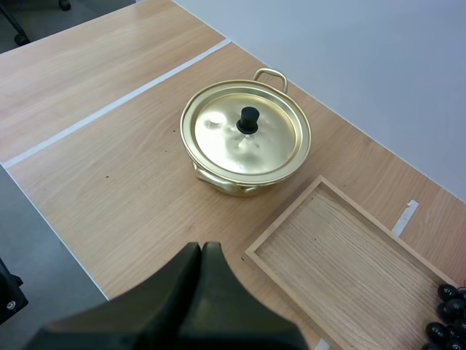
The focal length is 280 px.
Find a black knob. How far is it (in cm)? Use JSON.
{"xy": [249, 119], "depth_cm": 34.0}
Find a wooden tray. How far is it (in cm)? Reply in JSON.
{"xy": [349, 255], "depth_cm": 36.1}
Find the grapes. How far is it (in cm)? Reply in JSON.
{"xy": [447, 321], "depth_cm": 31.9}
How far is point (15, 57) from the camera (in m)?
0.485
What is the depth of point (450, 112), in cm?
37.3
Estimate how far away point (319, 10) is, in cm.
41.2
